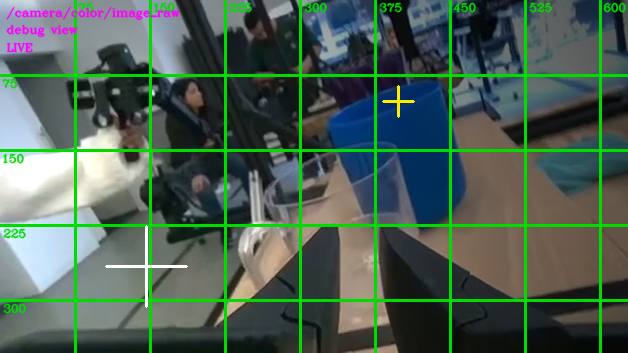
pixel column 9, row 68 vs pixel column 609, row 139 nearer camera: pixel column 609, row 139
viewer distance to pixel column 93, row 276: 3.65 m
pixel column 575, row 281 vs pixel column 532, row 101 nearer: pixel column 575, row 281
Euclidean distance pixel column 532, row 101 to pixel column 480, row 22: 1.02 m
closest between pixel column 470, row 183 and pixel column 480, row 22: pixel column 470, row 183
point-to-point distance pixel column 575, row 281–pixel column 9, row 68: 4.91 m
